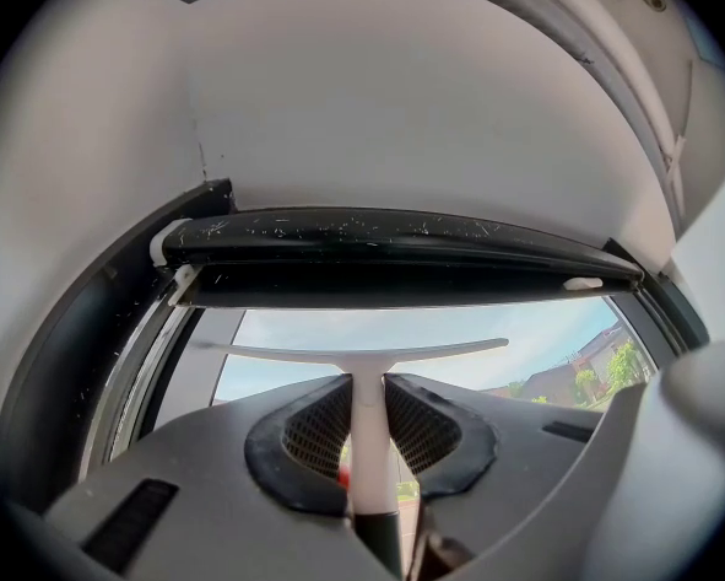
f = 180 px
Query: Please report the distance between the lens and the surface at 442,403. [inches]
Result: 2.7in
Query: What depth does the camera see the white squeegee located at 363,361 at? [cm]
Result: 11.3cm
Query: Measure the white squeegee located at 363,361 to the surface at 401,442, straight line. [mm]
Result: 53mm
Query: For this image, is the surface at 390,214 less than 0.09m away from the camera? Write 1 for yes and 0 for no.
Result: 0
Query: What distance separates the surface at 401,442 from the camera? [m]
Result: 0.087m
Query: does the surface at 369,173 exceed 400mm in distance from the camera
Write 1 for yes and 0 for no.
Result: 0
